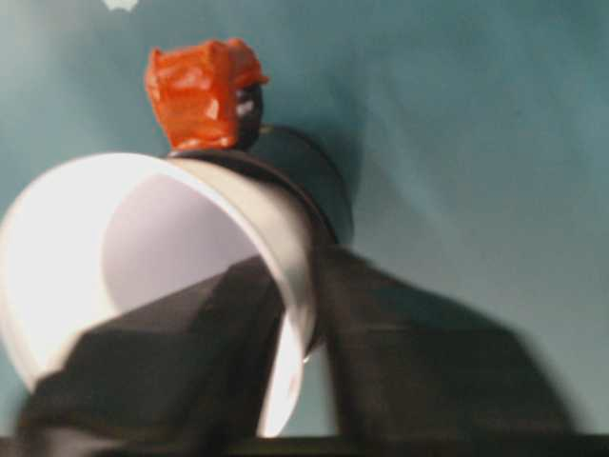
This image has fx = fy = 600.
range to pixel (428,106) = 21.2 centimeters
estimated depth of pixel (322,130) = 21.9 centimeters
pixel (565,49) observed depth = 20.1 centimeters
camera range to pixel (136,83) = 22.1 centimeters
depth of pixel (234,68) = 14.9 centimeters
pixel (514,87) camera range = 20.7 centimeters
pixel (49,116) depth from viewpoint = 22.9 centimeters
